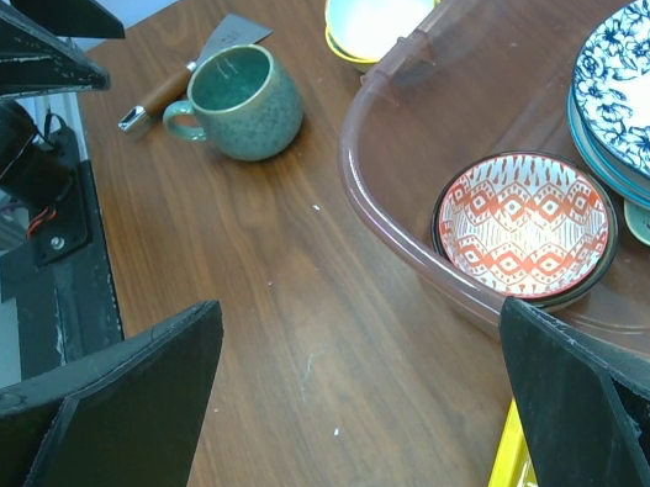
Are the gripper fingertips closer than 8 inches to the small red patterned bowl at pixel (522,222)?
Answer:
no
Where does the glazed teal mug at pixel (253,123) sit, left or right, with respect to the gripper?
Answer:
left
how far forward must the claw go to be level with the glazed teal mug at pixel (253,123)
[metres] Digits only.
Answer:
0.311
